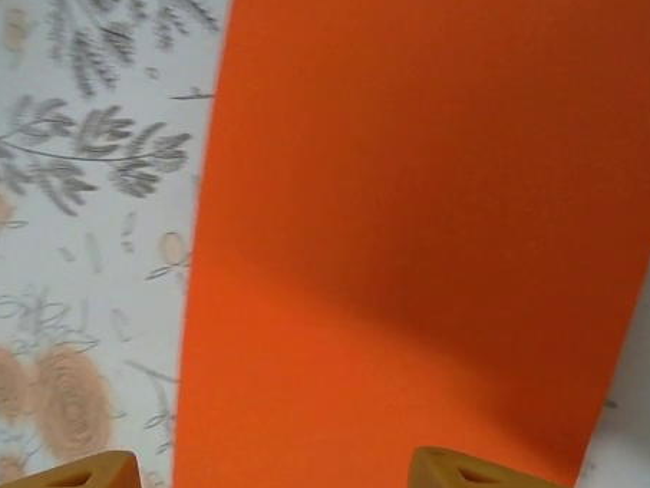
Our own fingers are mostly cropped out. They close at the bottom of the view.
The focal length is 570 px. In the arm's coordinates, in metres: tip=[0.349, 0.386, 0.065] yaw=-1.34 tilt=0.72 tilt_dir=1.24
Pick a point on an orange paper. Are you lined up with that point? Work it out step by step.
Orange paper: at (457, 108)
Going straight down, the gripper lands at: (378, 413)
Error right in the picture: about 0.016 m
Error up in the picture: about 0.064 m
Picture right, in the arm's axes = (cos(yaw), sin(yaw)) = (cos(-1.34), sin(-1.34)) = (0.229, -0.973)
Picture up, in the arm's axes = (-sin(yaw), cos(yaw)) = (0.973, 0.229)
Move = error right * picture right + error up * picture up = 0.016 * (0.229, -0.973) + 0.064 * (0.973, 0.229) = (0.066, -0.001) m
New position = tip + move = (0.349, 0.386) + (0.066, -0.001) = (0.415, 0.385) m
Distance to move = sqrt(0.066^2 + (-0.001)^2) = 0.066 m
Lined up (within 0.02 m)? 0.066 >= 0.02, so no
